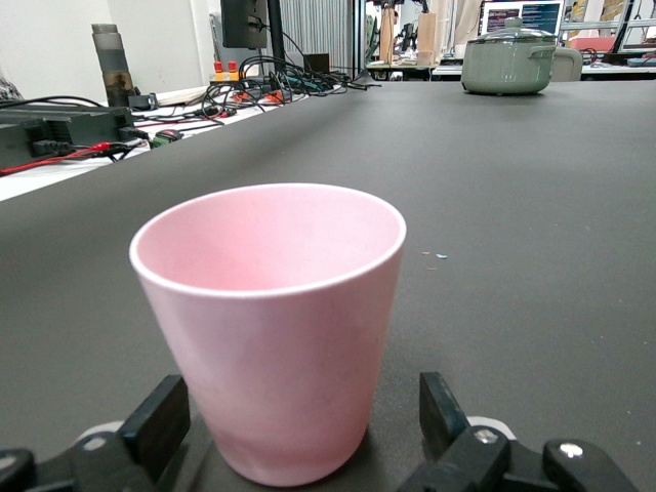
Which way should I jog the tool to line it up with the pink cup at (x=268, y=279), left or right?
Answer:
left
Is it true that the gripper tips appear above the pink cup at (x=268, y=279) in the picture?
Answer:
no
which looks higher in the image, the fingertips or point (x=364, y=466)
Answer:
the fingertips
